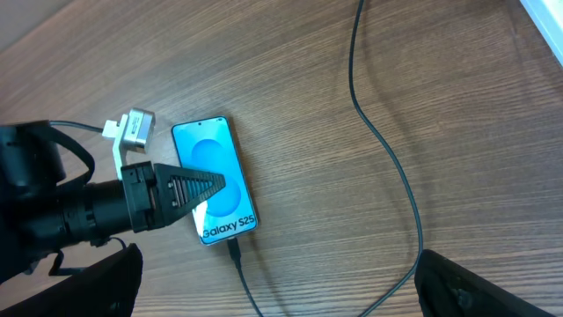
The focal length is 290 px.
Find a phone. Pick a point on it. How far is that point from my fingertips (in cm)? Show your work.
Where the fingertips would meet: at (278, 262), depth ≈ 9.5 cm
Phone: at (225, 218), depth ≈ 33.7 cm
Ahead = object depth - fingertip depth = 33.7 - 9.5 = 24.2 cm
Right of the fingertips ≈ -6.3 cm
Down from the fingertips ≈ 3.7 cm
Total distance = √(ahead² + right² + down²) = √(24.2² + (-6.3)² + 3.7²) = 25.3 cm
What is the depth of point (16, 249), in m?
0.238
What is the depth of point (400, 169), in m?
0.292
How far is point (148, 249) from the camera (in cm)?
41.7
